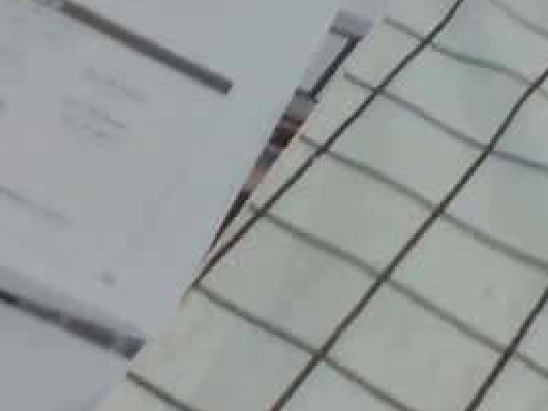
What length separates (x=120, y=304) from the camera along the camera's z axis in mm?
389

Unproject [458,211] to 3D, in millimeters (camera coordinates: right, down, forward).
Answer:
(65, 2, 439)

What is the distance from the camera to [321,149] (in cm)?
45.0

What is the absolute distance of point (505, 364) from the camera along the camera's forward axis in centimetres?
39.7

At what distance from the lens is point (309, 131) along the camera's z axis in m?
0.454

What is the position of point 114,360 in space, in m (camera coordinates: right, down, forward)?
(-0.048, 0.047, 0.380)

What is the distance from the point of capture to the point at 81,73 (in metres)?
0.438

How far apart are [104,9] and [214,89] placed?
1.92 inches

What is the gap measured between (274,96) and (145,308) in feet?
0.348

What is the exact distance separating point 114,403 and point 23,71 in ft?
0.409

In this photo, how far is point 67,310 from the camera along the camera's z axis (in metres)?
0.388

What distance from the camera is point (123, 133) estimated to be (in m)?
0.427

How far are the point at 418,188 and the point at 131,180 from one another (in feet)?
0.331

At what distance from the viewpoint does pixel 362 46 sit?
0.488 metres

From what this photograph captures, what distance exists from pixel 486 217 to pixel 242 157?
0.288 ft

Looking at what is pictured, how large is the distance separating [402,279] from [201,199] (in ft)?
0.235

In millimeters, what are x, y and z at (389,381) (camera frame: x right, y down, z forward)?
(36, 55, 388)

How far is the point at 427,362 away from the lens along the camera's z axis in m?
0.394
